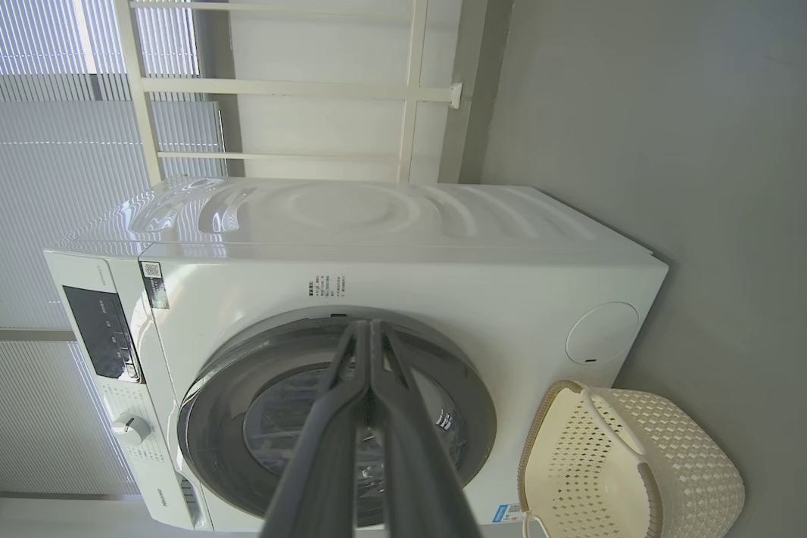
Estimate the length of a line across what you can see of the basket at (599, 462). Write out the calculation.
Physical size ≈ 27.3 cm
Endpoints: (521, 462), (731, 462)
Size in the image = 731 − 521 = 210 px
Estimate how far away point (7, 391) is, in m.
1.63
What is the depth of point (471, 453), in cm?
56.2
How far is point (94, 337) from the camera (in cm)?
47.0
